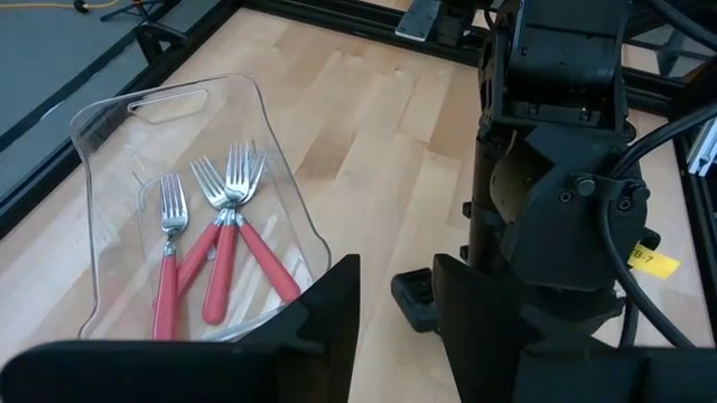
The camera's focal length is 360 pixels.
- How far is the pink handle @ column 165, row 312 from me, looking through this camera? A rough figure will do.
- 13 inches
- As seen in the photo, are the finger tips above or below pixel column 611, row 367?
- above
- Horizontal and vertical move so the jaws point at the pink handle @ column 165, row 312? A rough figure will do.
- 7 inches to the left / 6 inches down
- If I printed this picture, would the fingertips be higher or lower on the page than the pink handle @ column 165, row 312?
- higher
